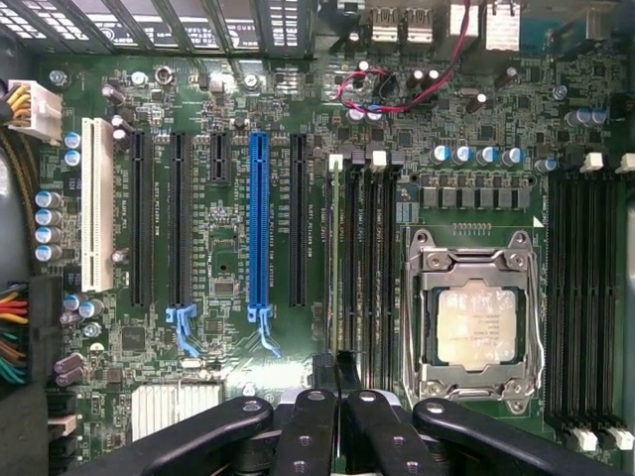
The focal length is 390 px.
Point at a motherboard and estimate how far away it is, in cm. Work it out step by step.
Location: (276, 225)
Edges: (40, 253), (623, 258)
Size in the image = √((623 − 40)² + (258 − 253)²) = 583 px
Physical size ≈ 31.5 cm
Distance from the camera = focal length × physical size / size in the image = 390 × 31.5 / 583 = 21.1 cm
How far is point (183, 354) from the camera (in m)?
0.21
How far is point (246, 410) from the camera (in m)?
0.10
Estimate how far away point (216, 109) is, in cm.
20.7
